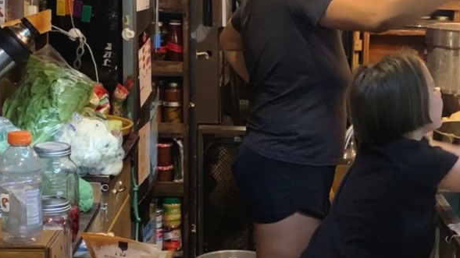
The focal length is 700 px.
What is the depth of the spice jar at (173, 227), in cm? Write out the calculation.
Edge pixels: (172, 198), (172, 250)
Actual size ≈ 26.7 cm
Size in pixels = 250 − 198 = 52 px
Depth = focal length × actual size / size in pixels = 700 × 26.7 / 52 = 359.4 cm
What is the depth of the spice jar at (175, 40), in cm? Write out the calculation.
Edge pixels: (174, 19), (174, 61)
Actual size ≈ 22.5 cm
Size in pixels = 61 − 19 = 42 px
Depth = focal length × actual size / size in pixels = 700 × 22.5 / 42 = 375.0 cm
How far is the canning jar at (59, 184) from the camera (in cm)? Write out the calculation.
Edge pixels: (55, 141), (71, 239)
Actual size ≈ 28.3 cm
Size in pixels = √((71 − 55)² + (239 − 141)²) = 99 px
Depth = focal length × actual size / size in pixels = 700 × 28.3 / 99 = 200.1 cm
